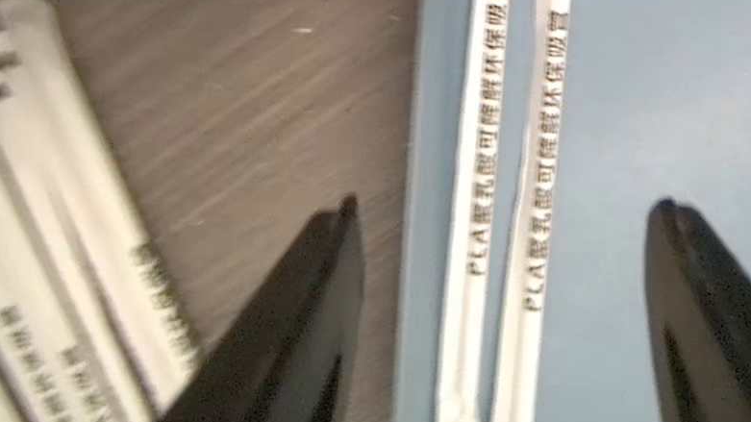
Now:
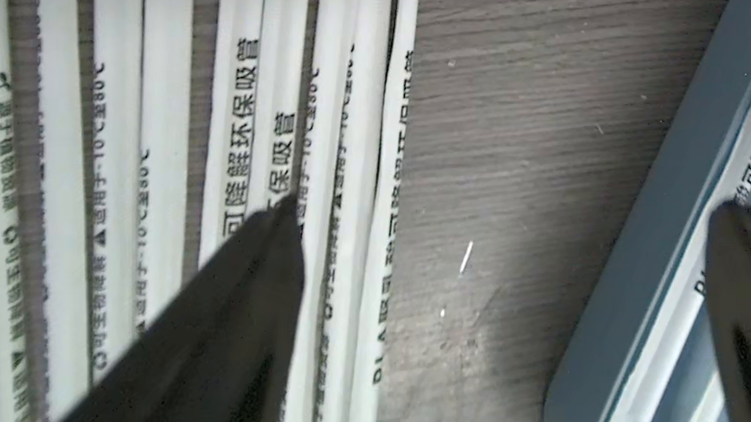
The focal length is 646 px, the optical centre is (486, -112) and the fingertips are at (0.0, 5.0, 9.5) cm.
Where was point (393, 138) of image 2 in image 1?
[159, 325]
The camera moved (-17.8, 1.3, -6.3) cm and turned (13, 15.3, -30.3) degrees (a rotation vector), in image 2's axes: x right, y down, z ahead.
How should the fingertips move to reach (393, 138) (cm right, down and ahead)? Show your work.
Match in image 1: (159, 325)
Lens distortion: small
With the camera's turn undone = (159, 325) rotated by (-13, -15.3, 30.3) degrees = (-543, 329)
Shift in x = -543 - 393 = -936 px
Pixels from centre = -543 - 486 = -1029 px
Depth = (focal length × move right - pixels from centre × move ahead) / shift = (646 × (-17.8) - (-1029) × (-6.3)) / (-936) = (-11498.8 - 6482.7) / (-936) = -17981.5 / (-936) = 19.2 cm
Right of the camera ≈ -2.8 cm
Down from the camera ≈ 7.0 cm
Offset = (right, down, depth) - fingertips = (-2.8, 7.0, 19.2) - (0.0, 5.0, 9.5) = (-2.8, 2.0, 9.7) cm
Between the fingers? no
